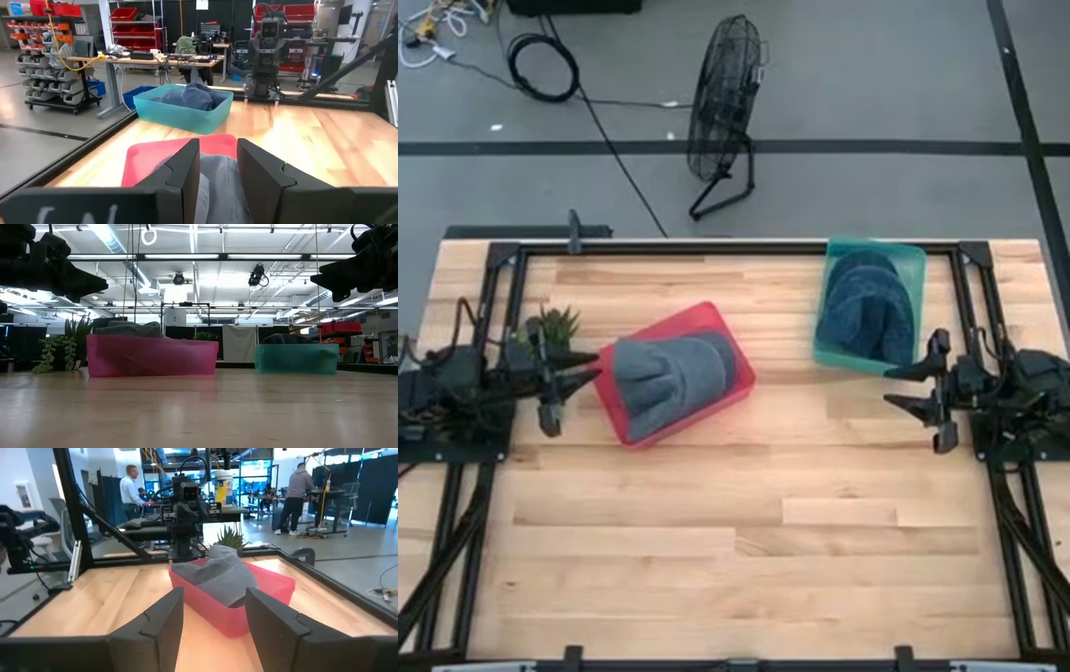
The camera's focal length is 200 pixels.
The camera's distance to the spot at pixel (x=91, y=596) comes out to 0.54 metres.
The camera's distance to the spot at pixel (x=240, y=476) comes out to 4.80 metres.
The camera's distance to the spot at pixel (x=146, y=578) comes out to 0.63 metres.
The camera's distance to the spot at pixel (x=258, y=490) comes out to 4.77 metres.
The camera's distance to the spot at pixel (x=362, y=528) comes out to 4.57 metres.
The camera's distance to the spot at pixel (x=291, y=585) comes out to 0.40 metres.
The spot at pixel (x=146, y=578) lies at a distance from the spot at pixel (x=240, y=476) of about 4.81 metres.
